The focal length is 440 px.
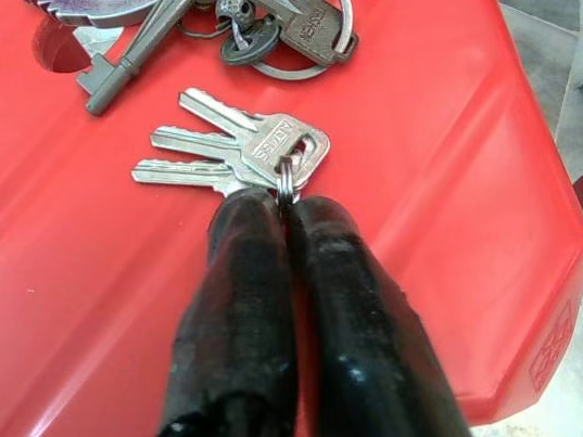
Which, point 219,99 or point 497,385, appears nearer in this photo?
point 497,385

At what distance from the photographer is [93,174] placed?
118 mm

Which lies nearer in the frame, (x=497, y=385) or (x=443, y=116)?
(x=497, y=385)

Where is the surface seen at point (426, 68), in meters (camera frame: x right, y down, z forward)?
(0.038, -0.043, 0.123)

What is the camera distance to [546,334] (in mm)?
104

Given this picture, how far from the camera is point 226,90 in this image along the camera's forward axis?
12.4 cm

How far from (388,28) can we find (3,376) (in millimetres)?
139

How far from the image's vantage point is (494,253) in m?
0.11

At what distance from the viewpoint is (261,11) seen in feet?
0.41

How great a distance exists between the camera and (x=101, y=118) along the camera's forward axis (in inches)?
4.85

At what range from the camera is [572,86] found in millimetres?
603

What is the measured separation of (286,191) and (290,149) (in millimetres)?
12

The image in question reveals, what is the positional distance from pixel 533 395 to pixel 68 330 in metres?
0.13

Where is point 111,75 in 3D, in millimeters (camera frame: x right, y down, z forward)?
(-52, -42, 122)

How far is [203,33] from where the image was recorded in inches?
5.10

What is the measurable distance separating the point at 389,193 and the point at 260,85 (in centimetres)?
4.8

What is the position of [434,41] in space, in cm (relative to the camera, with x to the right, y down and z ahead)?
(4.1, -5.1, 12.6)

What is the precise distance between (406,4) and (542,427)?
1.750ft

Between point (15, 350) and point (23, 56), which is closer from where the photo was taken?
point (15, 350)

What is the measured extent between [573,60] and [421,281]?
66.7cm

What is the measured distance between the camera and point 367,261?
0.07 meters
